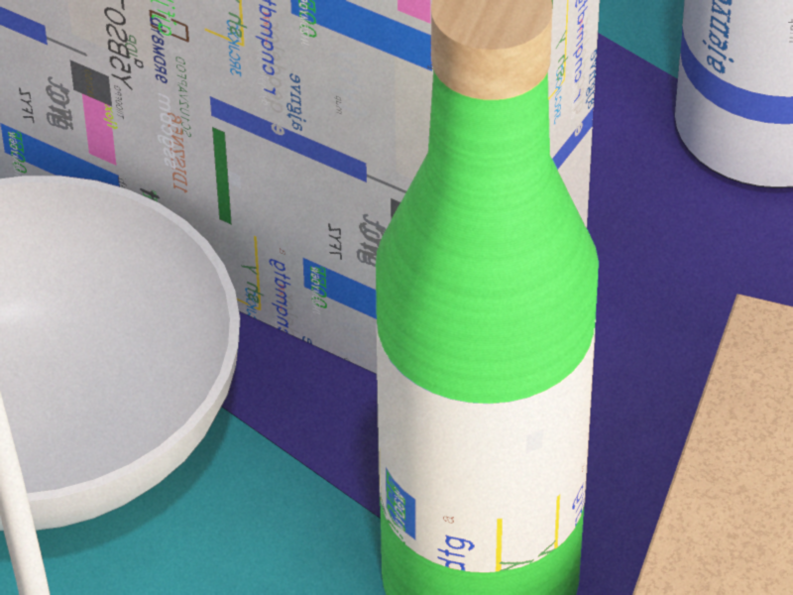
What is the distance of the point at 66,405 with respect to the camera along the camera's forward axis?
95.3 cm

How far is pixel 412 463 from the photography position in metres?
0.839

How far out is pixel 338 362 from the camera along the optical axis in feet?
3.180

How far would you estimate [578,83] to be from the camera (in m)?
0.890

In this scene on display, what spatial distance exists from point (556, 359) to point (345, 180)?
12.9 cm

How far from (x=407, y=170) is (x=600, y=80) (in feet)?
0.610

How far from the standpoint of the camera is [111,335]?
969mm

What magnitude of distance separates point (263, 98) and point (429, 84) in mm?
67

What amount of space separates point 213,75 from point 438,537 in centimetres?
15.9

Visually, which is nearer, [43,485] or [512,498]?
[512,498]

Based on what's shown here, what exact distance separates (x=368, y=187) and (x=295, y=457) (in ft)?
0.313

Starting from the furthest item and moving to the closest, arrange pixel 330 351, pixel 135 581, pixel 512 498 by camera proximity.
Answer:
pixel 330 351
pixel 135 581
pixel 512 498

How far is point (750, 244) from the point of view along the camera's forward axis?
39.47 inches

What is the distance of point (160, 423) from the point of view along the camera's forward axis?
94.3 centimetres

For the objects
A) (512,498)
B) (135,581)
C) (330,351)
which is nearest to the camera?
(512,498)

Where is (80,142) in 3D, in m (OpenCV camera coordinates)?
(-0.102, -0.050, 0.968)

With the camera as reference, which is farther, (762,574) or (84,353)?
(84,353)

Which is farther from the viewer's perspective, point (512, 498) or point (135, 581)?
point (135, 581)

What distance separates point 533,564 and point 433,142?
15.6 centimetres

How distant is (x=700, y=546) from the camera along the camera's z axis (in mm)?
859

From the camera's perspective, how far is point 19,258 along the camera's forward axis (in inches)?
38.33

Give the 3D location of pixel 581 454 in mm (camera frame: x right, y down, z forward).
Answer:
(52, 44, 852)

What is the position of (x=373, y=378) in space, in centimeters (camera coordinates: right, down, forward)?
(-0.7, 2.6, 96.5)
